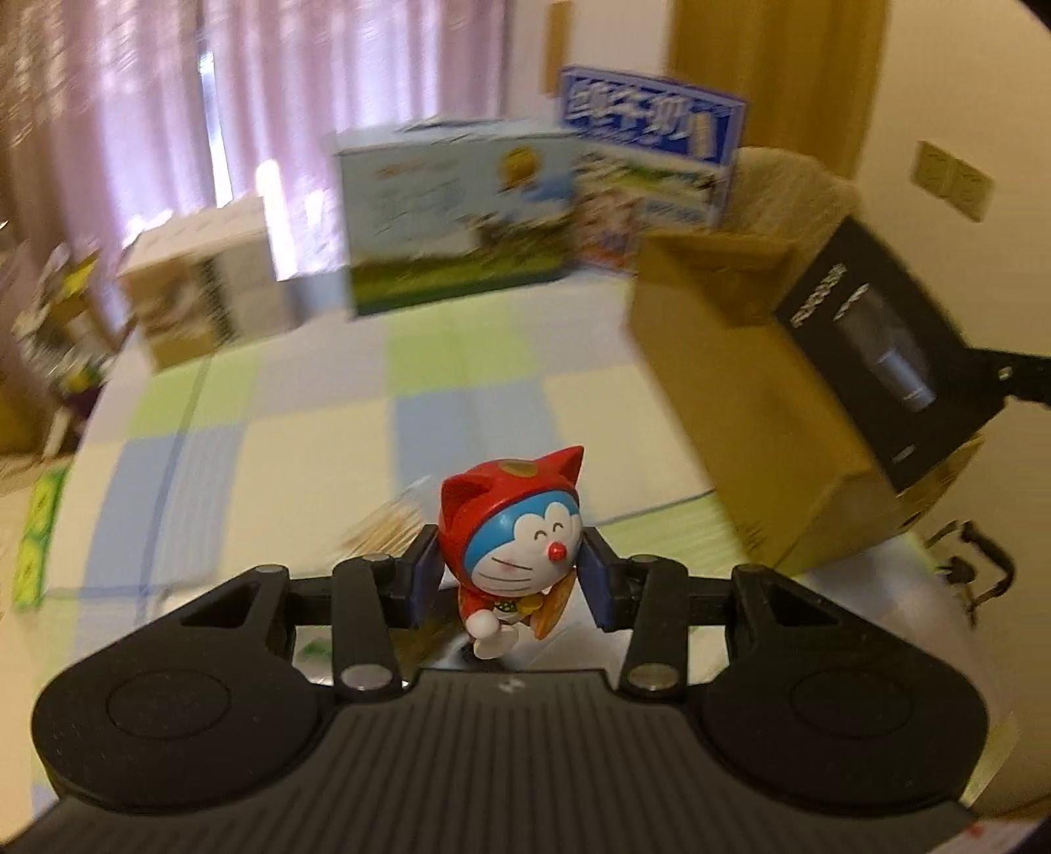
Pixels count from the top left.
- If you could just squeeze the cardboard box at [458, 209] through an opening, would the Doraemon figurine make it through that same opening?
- yes
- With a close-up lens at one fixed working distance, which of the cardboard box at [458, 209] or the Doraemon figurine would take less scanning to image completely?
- the Doraemon figurine
